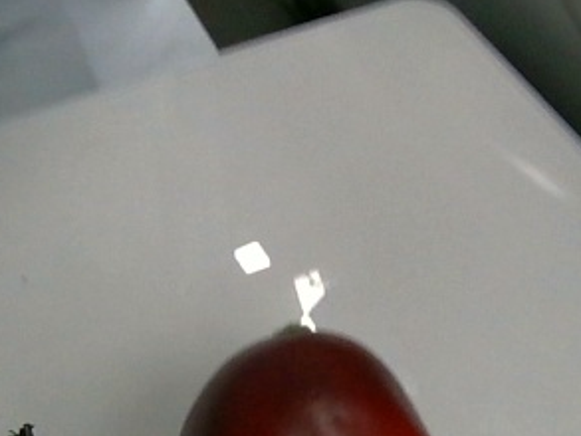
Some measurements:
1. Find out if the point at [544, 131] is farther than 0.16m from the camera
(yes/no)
yes
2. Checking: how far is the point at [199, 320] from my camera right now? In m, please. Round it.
Roughly 0.23m.
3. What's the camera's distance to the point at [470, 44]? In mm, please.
315mm from the camera.
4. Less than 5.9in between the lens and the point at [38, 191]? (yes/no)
no
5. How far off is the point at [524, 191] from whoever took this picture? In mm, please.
It's about 274mm away.
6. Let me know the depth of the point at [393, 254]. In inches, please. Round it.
Estimated at 10in.
